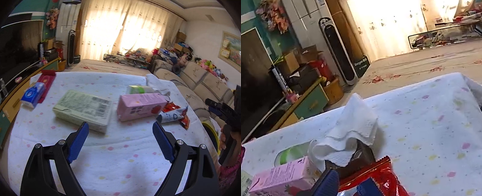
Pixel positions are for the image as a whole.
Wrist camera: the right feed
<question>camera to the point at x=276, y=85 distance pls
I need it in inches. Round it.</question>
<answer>It's 83 inches away.</answer>
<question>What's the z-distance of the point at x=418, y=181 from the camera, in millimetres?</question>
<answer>203 millimetres.</answer>
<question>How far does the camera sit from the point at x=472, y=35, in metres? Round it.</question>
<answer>Roughly 1.97 metres from the viewpoint.</answer>
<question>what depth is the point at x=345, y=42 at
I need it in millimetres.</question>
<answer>It's 2656 millimetres away.</answer>
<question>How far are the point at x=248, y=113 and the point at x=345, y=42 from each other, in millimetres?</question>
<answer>Somewhere around 1519 millimetres.</answer>
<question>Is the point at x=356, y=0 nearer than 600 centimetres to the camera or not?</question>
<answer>Yes</answer>
